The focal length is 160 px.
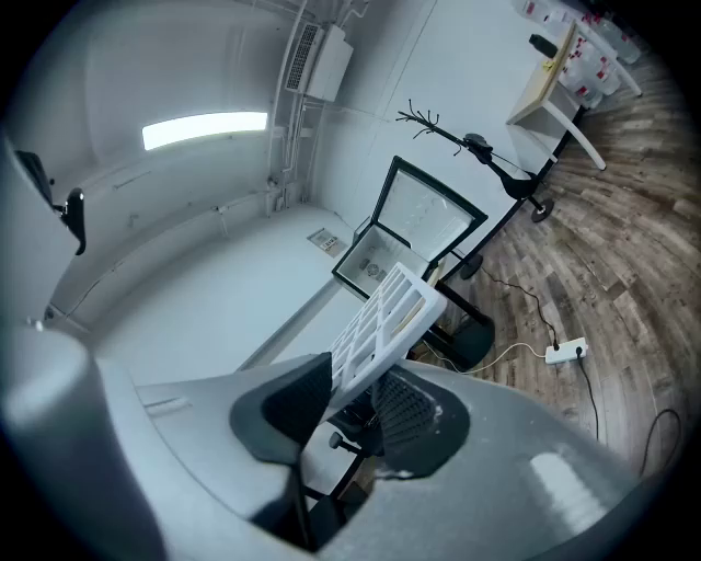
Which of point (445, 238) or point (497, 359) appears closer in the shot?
point (445, 238)

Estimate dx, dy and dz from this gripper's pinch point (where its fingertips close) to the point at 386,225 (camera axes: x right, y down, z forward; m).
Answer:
(0.197, -0.336, 0.779)

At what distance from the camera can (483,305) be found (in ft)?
4.286

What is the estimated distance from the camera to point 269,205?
85.95 inches

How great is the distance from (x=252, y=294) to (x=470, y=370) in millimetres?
2038

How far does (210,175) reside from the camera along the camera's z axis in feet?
4.378

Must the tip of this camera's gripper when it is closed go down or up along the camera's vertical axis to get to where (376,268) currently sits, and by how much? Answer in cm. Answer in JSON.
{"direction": "up", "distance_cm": 10.1}

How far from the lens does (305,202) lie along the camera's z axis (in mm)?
2731

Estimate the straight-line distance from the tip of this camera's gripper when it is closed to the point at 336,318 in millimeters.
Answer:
1677

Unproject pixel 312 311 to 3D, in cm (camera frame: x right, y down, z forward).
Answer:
(-40.8, 37.2, 167.8)

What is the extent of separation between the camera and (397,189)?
66.4 cm

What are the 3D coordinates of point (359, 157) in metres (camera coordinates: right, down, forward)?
(0.108, -1.615, 1.966)

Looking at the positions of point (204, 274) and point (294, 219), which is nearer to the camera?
point (204, 274)

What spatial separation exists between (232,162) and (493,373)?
3072 mm

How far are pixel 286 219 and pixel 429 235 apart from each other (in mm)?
2190

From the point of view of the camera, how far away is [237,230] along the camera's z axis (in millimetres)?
1912

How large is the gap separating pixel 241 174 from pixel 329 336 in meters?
2.188

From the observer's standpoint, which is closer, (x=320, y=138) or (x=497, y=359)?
(x=497, y=359)

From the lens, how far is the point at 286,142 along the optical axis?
176.0 cm

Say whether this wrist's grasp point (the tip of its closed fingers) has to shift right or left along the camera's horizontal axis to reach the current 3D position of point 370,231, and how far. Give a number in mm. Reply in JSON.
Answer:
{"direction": "right", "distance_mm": 121}

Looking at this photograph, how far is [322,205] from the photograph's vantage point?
9.021ft

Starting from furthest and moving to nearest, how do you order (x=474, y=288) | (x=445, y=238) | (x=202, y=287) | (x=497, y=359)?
(x=474, y=288) > (x=202, y=287) > (x=497, y=359) > (x=445, y=238)

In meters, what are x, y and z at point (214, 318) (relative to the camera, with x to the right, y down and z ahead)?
(-1.299, 0.399, 1.273)

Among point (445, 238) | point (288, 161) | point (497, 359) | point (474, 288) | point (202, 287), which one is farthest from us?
point (288, 161)

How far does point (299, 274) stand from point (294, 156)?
168.9 cm

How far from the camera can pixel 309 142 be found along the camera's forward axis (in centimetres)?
204.6

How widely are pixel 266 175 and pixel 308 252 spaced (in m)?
1.118
